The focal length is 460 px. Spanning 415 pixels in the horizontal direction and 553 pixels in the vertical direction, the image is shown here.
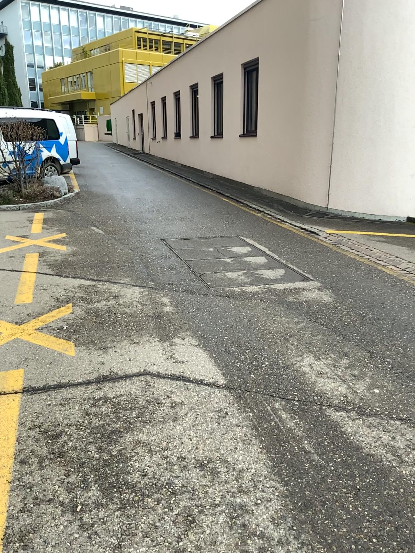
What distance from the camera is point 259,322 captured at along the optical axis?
3.82m

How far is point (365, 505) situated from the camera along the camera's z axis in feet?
6.47

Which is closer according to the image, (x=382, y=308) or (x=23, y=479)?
(x=23, y=479)

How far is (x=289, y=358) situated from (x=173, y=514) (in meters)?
1.55

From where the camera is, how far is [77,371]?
2.96 meters

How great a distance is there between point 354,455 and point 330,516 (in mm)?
426

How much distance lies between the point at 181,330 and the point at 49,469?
5.33 feet

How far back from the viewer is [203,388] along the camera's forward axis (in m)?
2.81

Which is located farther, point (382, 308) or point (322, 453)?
point (382, 308)

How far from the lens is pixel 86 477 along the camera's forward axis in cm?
207

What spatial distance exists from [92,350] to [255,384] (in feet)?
3.87

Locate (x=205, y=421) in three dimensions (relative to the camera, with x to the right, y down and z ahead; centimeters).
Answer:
(-1, 82, 250)

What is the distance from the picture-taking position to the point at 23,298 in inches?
159

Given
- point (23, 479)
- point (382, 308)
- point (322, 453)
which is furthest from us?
point (382, 308)

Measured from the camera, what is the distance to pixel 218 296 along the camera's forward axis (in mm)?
4375

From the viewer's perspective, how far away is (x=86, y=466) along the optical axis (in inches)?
84.2

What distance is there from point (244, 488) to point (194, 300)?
232 centimetres

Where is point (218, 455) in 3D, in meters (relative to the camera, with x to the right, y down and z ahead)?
(0.06, 0.90, 2.23)

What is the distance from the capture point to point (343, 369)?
10.1ft

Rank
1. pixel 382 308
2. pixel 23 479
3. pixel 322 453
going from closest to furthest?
pixel 23 479 → pixel 322 453 → pixel 382 308

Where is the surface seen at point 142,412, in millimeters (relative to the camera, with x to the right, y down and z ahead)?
(-356, 791, 2559)

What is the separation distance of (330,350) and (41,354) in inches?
80.8
